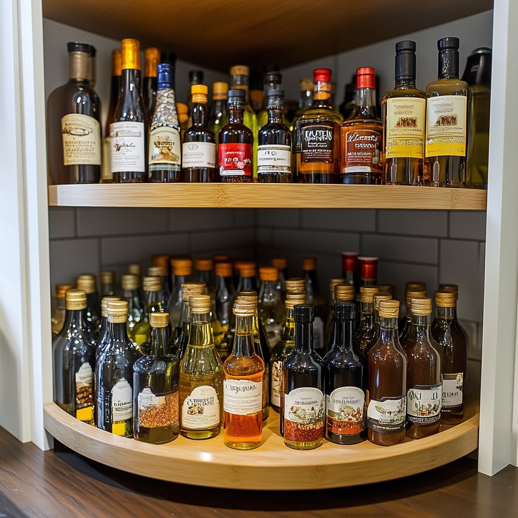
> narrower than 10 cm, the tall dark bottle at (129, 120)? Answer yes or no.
yes
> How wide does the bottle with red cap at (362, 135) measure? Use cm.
Roughly 8 cm.
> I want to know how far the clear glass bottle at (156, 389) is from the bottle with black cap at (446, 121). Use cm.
Looks like 71 cm.
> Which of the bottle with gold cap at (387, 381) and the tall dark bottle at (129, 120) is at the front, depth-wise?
It's the bottle with gold cap.
